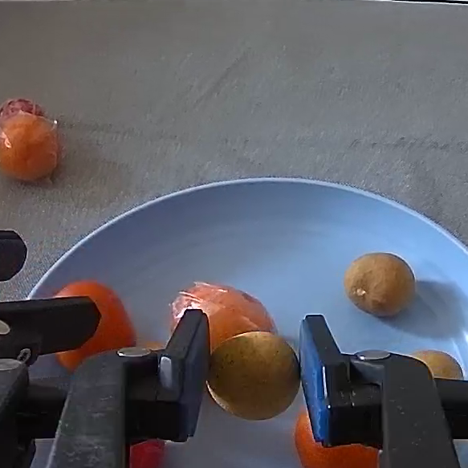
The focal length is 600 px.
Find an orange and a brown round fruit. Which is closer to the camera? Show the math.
Orange: at (343, 464), depth ≈ 17.4 cm
Brown round fruit: at (254, 374), depth ≈ 12.6 cm
Depths: 12.6 < 17.4
Closer: brown round fruit
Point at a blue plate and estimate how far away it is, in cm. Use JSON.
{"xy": [276, 240], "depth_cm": 27.8}
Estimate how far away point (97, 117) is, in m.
0.385
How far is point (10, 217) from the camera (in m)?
0.315
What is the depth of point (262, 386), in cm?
12.5
